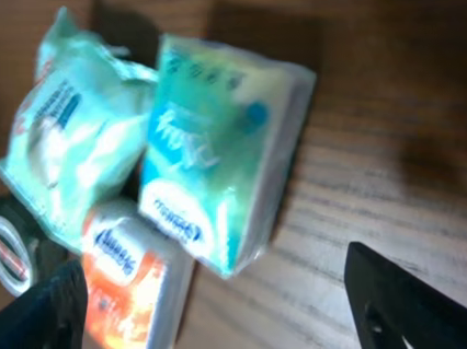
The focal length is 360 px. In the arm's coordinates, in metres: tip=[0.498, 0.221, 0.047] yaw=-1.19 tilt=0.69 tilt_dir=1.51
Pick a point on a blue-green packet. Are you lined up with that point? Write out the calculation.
Blue-green packet: at (77, 146)
Going straight down, the gripper lands at: (269, 236)
Error right in the image ~ -0.087 m
Error up in the image ~ 0.026 m
Image right, in the arm's axes = (cos(yaw), sin(yaw)) = (cos(-1.19), sin(-1.19)) = (0.372, -0.928)
Image up, in the arm's axes = (-sin(yaw), cos(yaw)) = (0.928, 0.372)
Move = error right * image right + error up * image up = -0.087 * (0.372, -0.928) + 0.026 * (0.928, 0.372) = (-0.008, 0.090) m
Target = tip + move = (0.498, 0.221) + (-0.008, 0.090) = (0.490, 0.311) m
Distance to move = sqrt((-0.008)**2 + 0.090**2) = 0.090 m
Lined up (within 0.02 m)? 0.090 >= 0.02, so no
